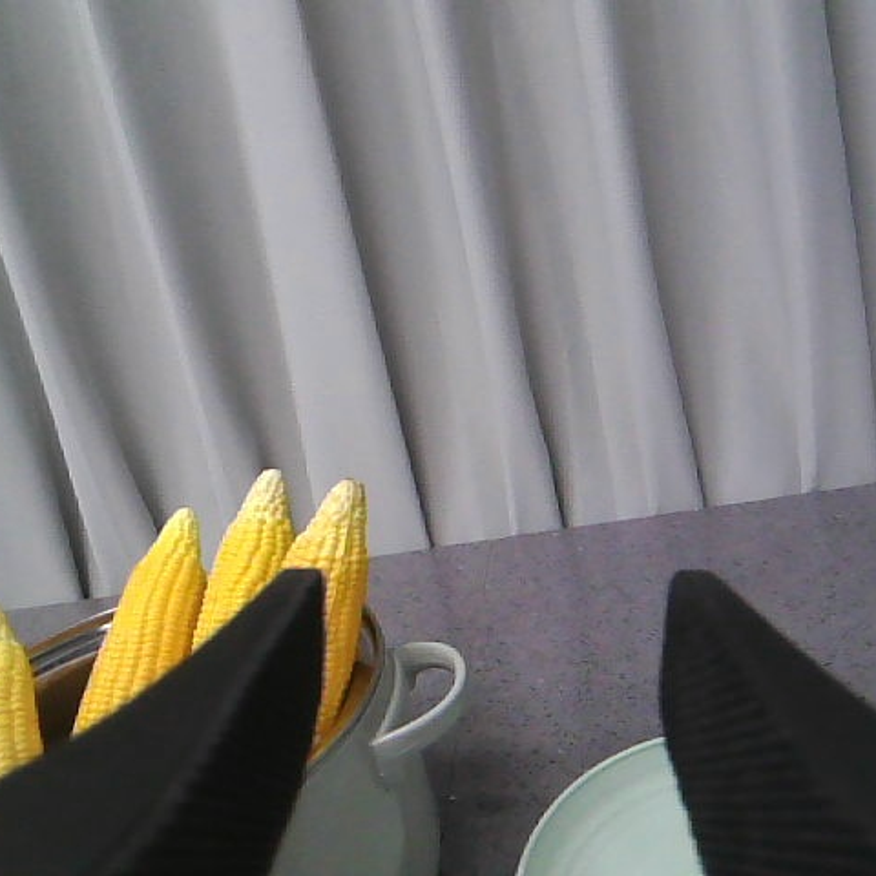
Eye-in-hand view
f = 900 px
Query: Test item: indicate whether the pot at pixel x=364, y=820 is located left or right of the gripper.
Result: left
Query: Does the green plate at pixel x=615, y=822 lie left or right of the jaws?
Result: right
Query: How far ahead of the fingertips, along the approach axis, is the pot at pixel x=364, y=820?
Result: 0.185m
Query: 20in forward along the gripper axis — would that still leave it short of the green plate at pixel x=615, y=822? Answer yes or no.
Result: no
